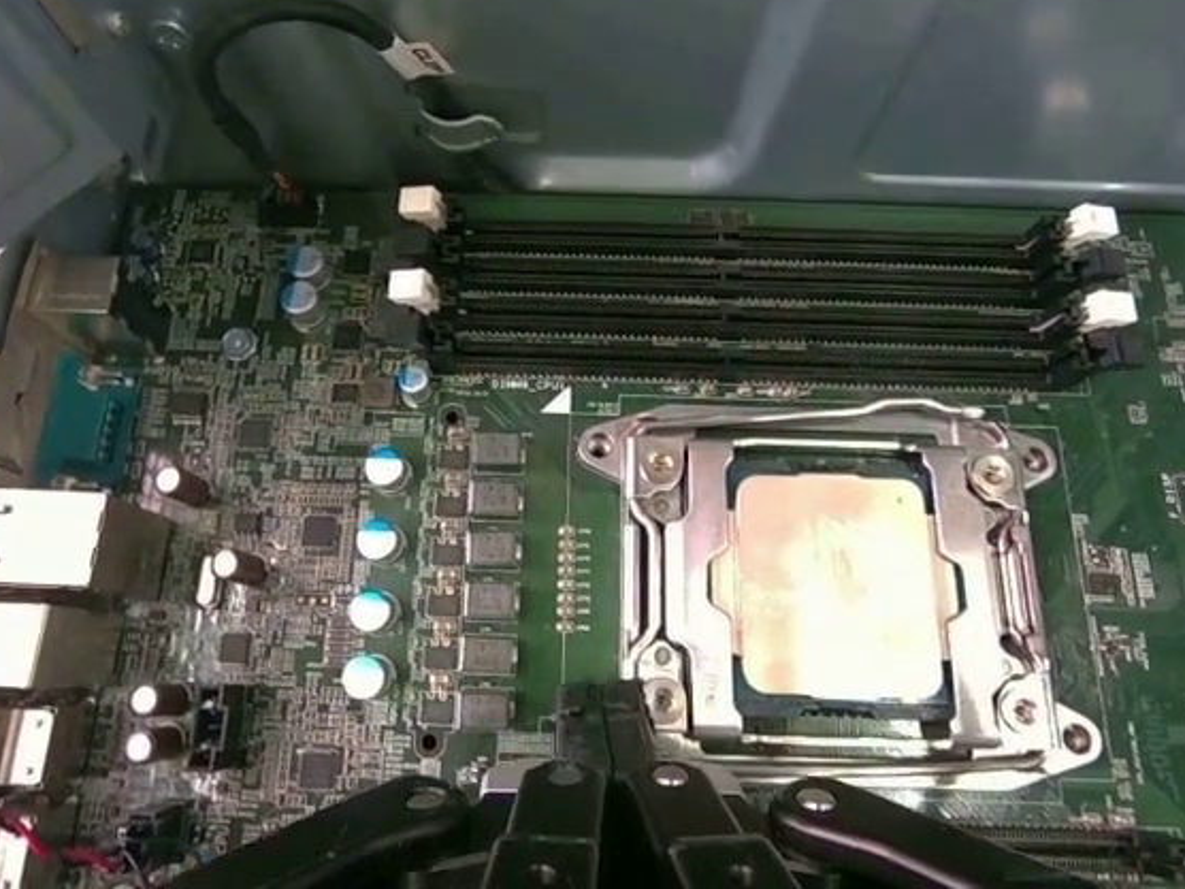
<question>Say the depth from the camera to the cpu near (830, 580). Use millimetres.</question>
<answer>166 millimetres.</answer>
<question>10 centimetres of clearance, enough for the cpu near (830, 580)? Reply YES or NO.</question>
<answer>YES.</answer>
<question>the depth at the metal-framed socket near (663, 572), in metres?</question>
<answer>0.169 metres.</answer>
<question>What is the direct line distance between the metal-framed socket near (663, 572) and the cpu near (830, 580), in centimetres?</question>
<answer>3.2 centimetres.</answer>
